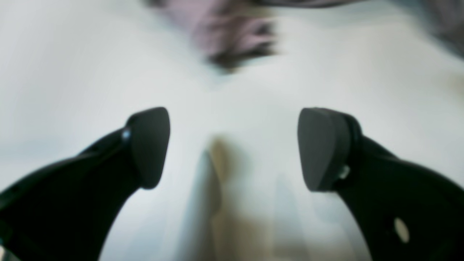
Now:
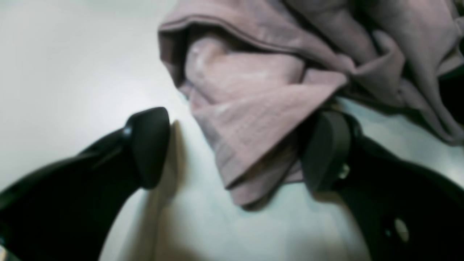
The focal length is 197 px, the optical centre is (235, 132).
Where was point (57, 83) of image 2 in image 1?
out of view
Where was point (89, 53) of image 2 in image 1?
out of view
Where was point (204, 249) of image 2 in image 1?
out of view
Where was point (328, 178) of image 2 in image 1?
on the gripper
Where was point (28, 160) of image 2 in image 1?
out of view
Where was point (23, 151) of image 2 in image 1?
out of view
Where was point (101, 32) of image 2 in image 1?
out of view
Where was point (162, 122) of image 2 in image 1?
on the gripper
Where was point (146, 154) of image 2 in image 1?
on the gripper
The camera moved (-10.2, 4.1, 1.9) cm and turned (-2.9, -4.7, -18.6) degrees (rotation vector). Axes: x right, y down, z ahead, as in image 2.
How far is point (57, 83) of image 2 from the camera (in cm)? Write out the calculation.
Same point in image 1: out of view, so can't triangulate
Depth ≈ 12.1 cm
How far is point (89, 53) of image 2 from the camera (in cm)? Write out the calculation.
Same point in image 1: out of view, so can't triangulate
Depth ≈ 12.7 cm
